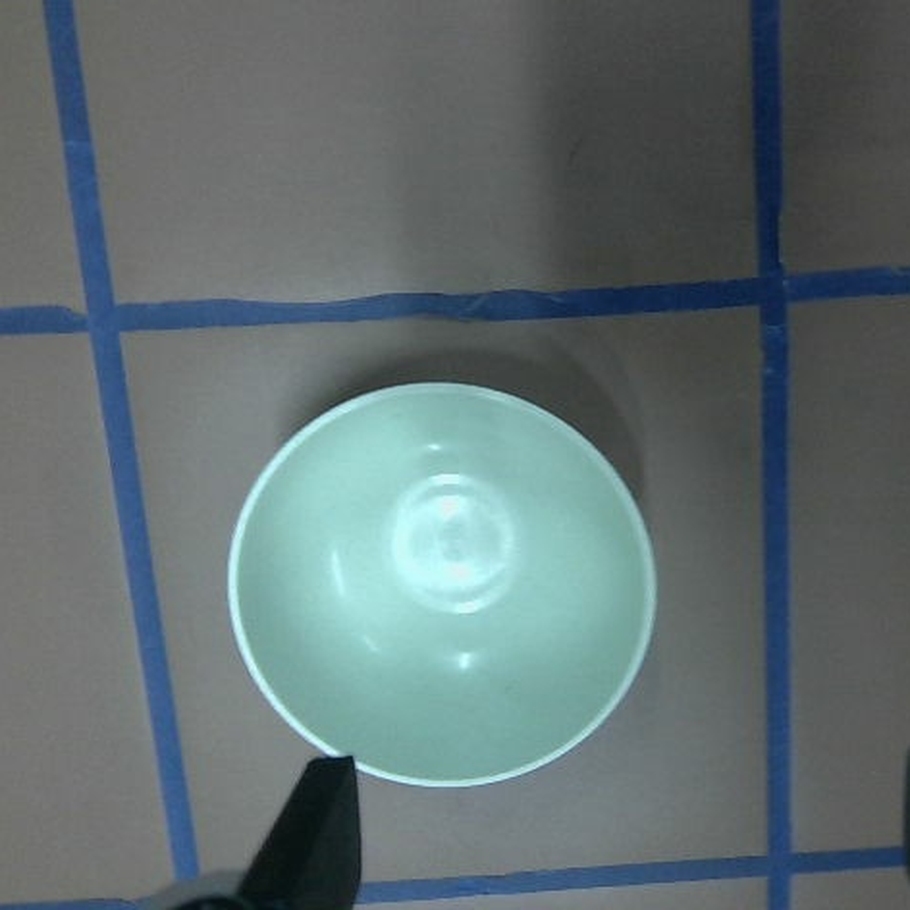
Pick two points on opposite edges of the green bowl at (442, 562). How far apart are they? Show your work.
Actual size ≈ 13.4 cm
Edges: (230, 585), (654, 585)
Size in the image = 654 − 230 = 424 px
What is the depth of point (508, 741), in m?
0.31
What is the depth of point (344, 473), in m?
0.31
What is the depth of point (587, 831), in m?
0.37
